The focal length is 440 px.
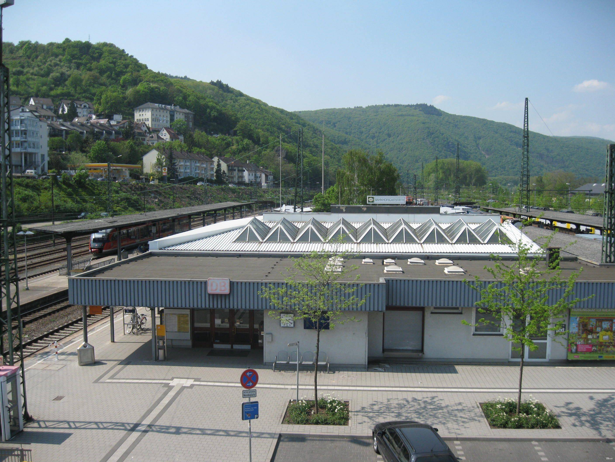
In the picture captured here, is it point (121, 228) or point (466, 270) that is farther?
point (121, 228)

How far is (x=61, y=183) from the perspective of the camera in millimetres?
63781

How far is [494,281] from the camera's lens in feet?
46.7

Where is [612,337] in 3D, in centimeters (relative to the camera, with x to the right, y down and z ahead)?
(1073, 374, 1547)

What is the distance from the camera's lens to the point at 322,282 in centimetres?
1248

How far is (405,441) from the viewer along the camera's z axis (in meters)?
9.09

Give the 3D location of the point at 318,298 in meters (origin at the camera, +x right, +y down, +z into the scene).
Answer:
(0.30, 1.89, 12.23)

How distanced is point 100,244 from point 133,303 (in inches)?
828

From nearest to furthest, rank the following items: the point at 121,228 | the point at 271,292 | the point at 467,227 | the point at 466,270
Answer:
the point at 271,292, the point at 466,270, the point at 467,227, the point at 121,228

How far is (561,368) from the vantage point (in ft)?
49.8

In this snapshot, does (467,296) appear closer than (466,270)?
Yes

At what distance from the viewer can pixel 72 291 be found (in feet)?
49.0

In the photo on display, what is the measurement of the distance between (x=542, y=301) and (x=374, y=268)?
7.66 metres

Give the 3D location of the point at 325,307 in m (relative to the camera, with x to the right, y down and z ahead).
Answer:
(0.52, 2.16, 12.50)

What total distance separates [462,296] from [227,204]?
1282 inches

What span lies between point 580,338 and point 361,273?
7.98 metres

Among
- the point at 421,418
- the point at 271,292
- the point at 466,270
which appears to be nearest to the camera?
the point at 421,418

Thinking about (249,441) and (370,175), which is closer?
(249,441)

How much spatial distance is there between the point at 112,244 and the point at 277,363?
24.0 metres

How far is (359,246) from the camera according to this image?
2275 cm

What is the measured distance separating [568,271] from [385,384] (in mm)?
9987

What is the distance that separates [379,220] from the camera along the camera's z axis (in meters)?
29.1

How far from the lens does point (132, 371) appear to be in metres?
14.9
